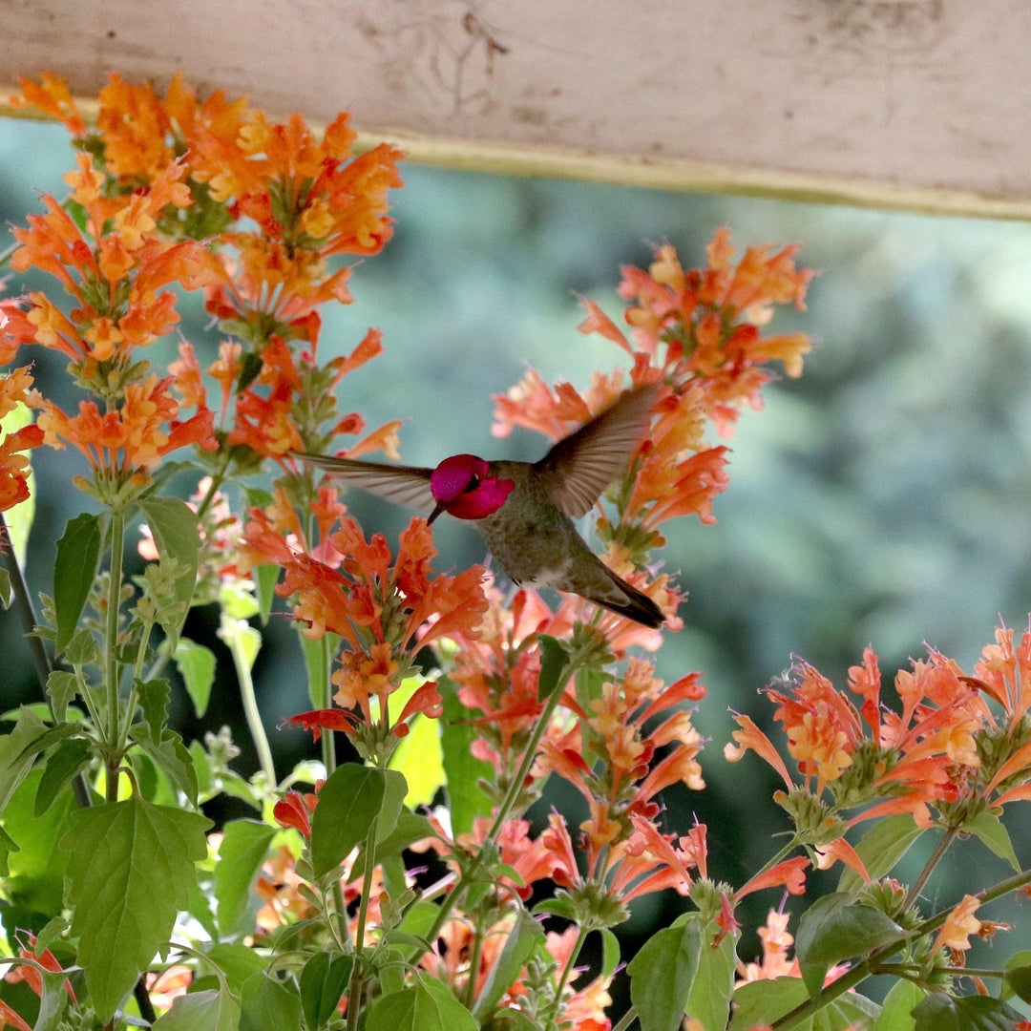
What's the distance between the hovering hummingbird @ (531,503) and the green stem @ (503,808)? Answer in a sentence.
The Euclidean distance from the hovering hummingbird @ (531,503) to the green stem @ (503,808) measures 10.0 centimetres.
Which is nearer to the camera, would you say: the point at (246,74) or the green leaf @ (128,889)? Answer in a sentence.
Weighing the point at (246,74) against the green leaf @ (128,889) for camera distance, the nearer is the green leaf @ (128,889).
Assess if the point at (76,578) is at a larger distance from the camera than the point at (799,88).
no
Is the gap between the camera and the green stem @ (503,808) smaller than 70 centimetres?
yes
